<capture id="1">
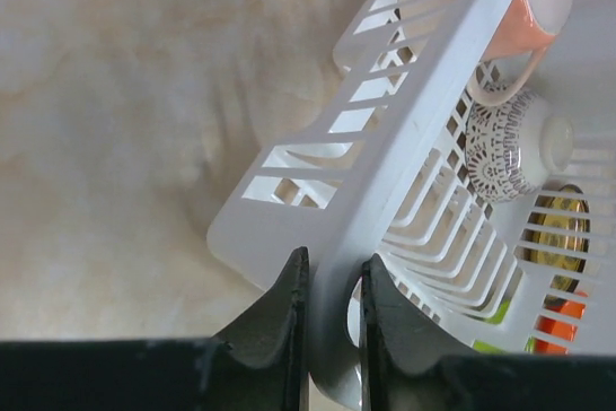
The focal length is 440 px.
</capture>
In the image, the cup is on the right.
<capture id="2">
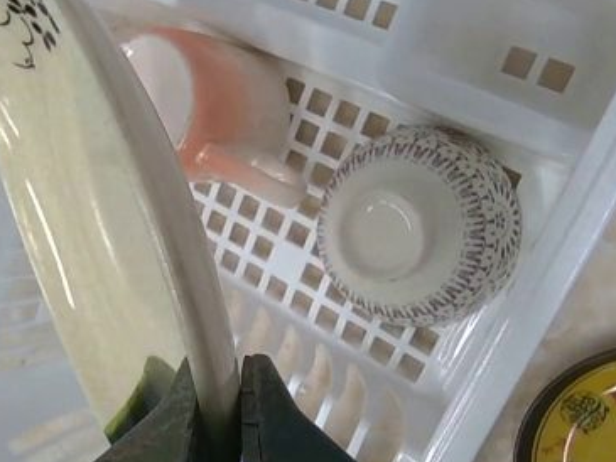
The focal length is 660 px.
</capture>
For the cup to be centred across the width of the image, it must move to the right.
